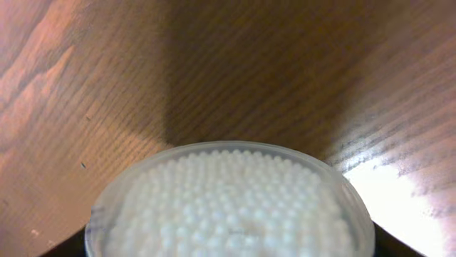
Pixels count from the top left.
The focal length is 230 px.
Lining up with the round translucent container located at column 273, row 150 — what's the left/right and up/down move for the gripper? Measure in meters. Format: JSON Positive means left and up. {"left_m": -0.022, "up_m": 0.018}
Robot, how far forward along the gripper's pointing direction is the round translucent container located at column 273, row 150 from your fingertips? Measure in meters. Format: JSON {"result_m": 0.020}
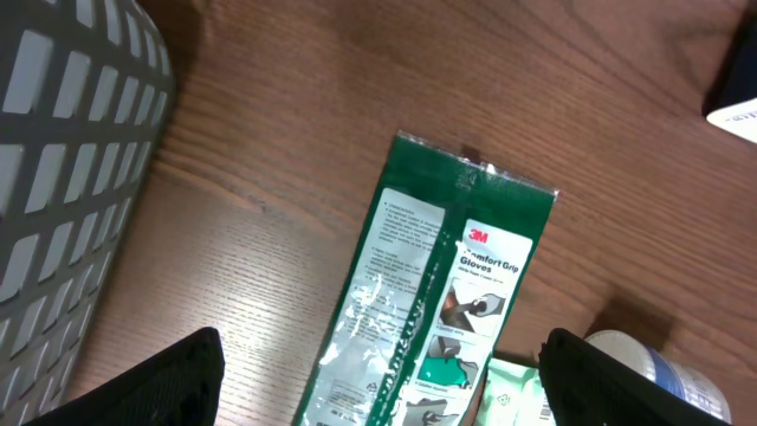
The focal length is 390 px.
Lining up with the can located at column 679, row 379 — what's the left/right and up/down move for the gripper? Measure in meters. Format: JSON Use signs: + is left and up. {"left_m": -0.225, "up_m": -0.166}
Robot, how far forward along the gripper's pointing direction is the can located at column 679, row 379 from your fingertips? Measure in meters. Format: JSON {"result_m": 0.132}
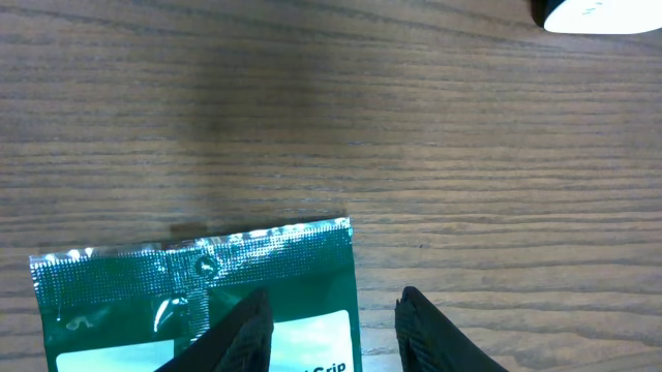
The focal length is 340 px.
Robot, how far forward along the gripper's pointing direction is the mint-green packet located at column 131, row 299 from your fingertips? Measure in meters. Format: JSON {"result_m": 0.040}
